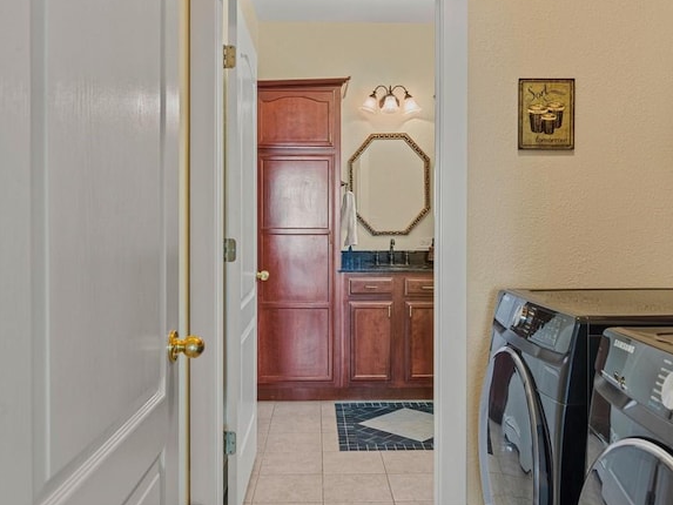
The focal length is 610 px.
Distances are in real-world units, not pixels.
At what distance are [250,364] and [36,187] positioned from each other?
2.26m

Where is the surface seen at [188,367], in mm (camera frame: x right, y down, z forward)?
(-511, 395, 2109)

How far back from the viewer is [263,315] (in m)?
4.20

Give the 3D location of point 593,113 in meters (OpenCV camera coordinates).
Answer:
(0.92, -0.50, 2.16)

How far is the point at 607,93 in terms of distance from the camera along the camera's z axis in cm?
215

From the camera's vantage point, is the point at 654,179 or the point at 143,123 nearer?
the point at 143,123

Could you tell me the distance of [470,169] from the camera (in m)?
2.14

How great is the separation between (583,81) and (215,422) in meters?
1.77

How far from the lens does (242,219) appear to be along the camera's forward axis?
2496 millimetres

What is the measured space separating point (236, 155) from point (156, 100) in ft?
4.02

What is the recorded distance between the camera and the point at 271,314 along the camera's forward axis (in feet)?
13.8

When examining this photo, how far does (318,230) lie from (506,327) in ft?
8.03

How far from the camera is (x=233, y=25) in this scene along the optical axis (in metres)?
2.28

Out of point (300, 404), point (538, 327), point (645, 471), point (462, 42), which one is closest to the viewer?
point (645, 471)

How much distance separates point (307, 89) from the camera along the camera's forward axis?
4.16m

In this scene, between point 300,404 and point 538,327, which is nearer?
point 538,327

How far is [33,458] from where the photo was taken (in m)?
0.64

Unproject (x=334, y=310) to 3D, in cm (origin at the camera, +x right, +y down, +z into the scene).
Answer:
(-2, 40, 419)

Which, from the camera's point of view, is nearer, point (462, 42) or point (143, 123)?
point (143, 123)

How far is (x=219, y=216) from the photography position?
2.15m

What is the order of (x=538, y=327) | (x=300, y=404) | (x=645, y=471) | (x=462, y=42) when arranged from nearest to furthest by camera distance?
1. (x=645, y=471)
2. (x=538, y=327)
3. (x=462, y=42)
4. (x=300, y=404)

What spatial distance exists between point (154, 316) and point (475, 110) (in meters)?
1.46

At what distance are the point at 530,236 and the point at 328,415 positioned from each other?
224cm
